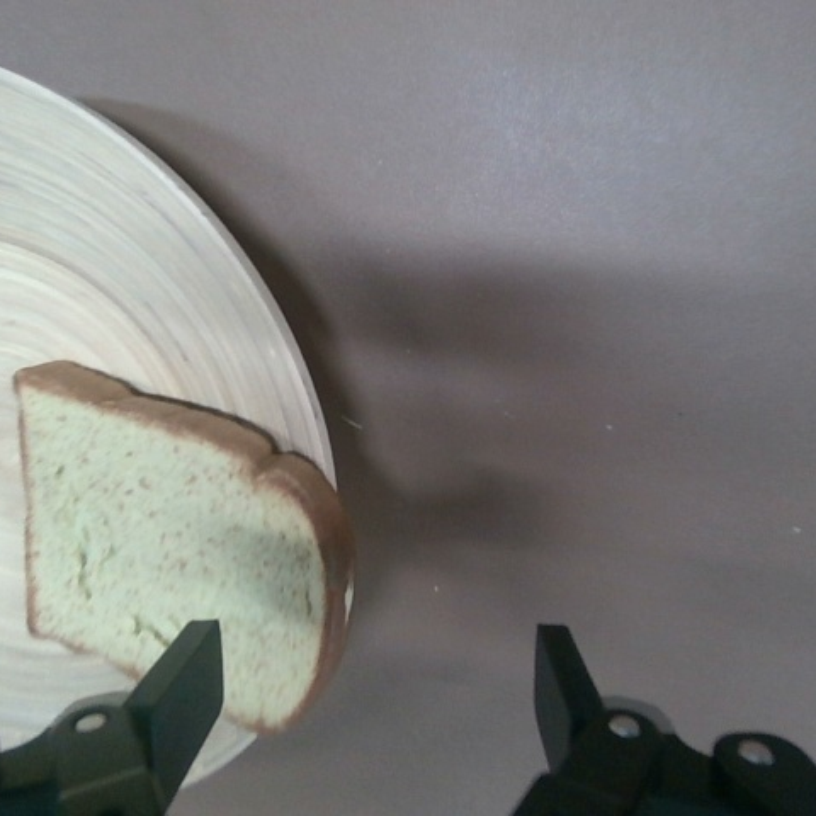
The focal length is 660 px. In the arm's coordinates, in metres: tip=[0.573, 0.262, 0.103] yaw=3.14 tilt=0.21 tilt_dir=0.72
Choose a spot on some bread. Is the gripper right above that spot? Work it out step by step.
Bread: pixel (169, 514)
Spot straight below the gripper: (439, 493)
Gap right in the image ≈ -0.090 m
Gap up in the image ≈ 0.006 m (measured in the arm's xy plane; from this camera angle, the point appears below the landing spot)
Image right, in the arm's axes = (cos(yaw), sin(yaw)) = (cos(3.14), sin(3.14)) = (-1.000, 0.002)
Image up, in the arm's axes = (-sin(yaw), cos(yaw)) = (-0.002, -1.000)
Move = gap right × image right + gap up × image up = -0.090 × (-1.000, 0.002) + 0.006 × (-0.002, -1.000) = (0.090, -0.006) m
New position = tip + move = (0.573, 0.262) + (0.090, -0.006) = (0.663, 0.256) m
Length of the move = √(0.090² + (-0.006)²) = 0.090 m
Lined up (within 0.02 m)? 0.090 ≥ 0.02, so no
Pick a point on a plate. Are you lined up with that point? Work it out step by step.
Plate: pixel (39, 238)
Spot straight below the gripper: (439, 493)
Gap right in the image ≈ -0.145 m
Gap up in the image ≈ 0.101 m
Image right, in the arm's axes = (cos(yaw), sin(yaw)) = (cos(3.14), sin(3.14)) = (-1.000, 0.002)
Image up, in the arm's axes = (-sin(yaw), cos(yaw)) = (-0.002, -1.000)
Move = gap right × image right + gap up × image up = -0.145 × (-1.000, 0.002) + 0.101 × (-0.002, -1.000) = (0.145, -0.101) m
New position = tip + move = (0.573, 0.262) + (0.145, -0.101) = (0.718, 0.161) m
Length of the move = √(0.145² + (-0.101)²) = 0.177 m
Lined up (within 0.02 m)? 0.177 ≥ 0.02, so no
